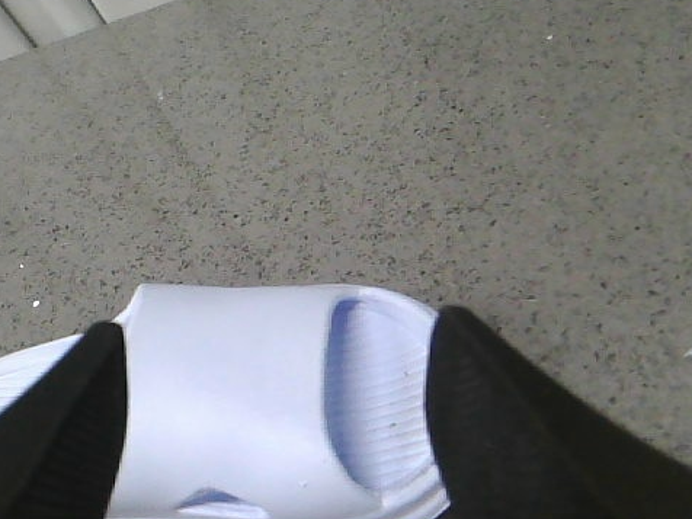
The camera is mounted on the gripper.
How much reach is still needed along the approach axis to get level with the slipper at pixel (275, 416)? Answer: Approx. 3.7 inches.
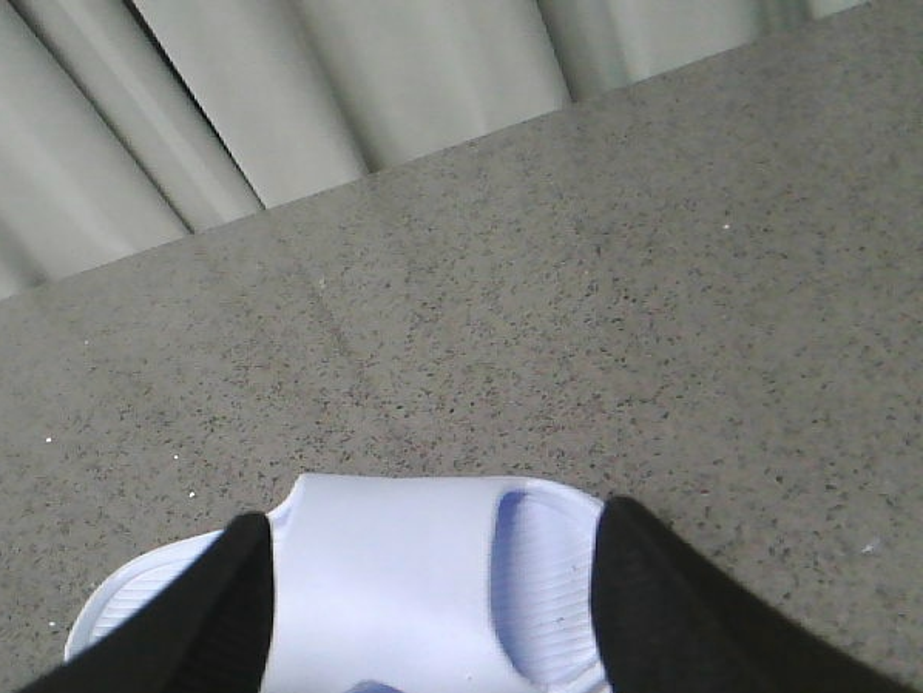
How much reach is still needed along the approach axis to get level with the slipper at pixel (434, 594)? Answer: Approx. 4.2 inches.
